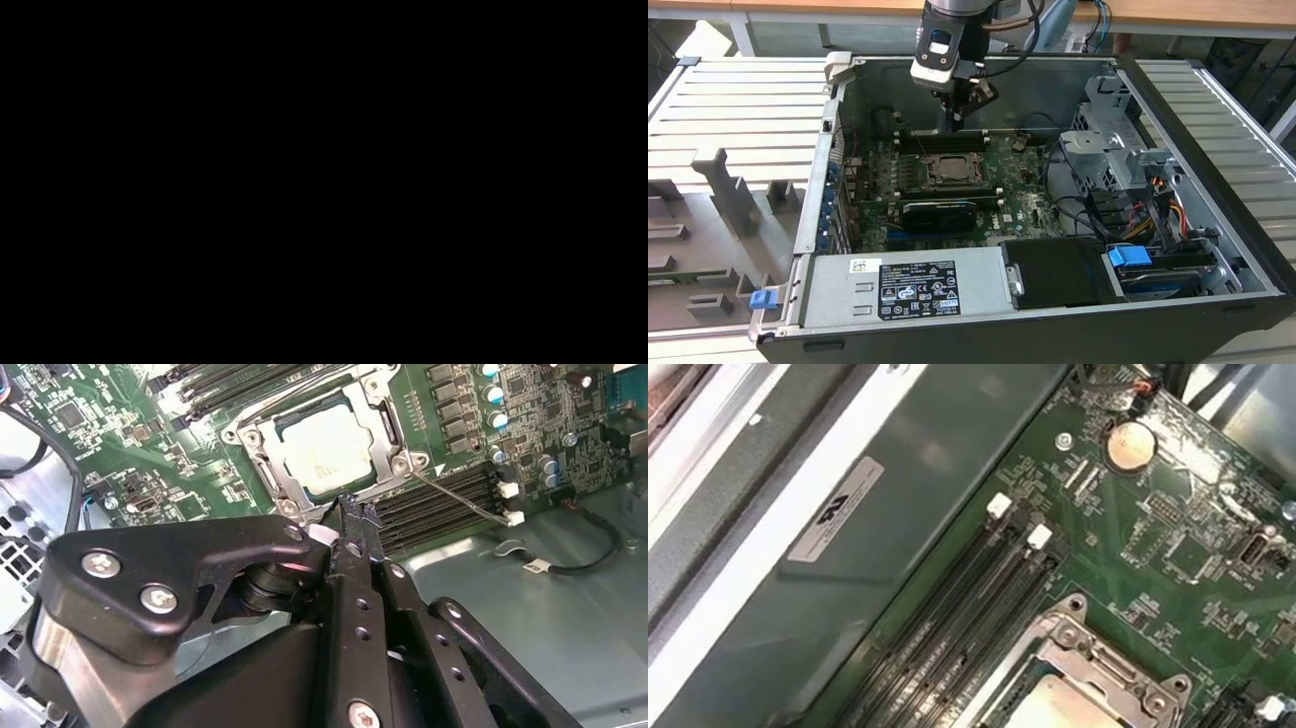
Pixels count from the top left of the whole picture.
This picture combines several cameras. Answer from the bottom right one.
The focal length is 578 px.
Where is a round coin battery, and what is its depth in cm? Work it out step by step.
Position in the image: (1130, 445)
Edge pixels: (1110, 466), (1149, 427)
Size in pixels = √((1149 - 1110)² + (466 - 427)²) = 55 px
Real size ≈ 2.3 cm
Distance from the camera = focal length · real size / size in pixels = 578 · 2.3 / 55 = 24.2 cm
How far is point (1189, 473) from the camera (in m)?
0.244
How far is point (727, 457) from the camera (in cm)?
9.6
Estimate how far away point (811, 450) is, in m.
0.098
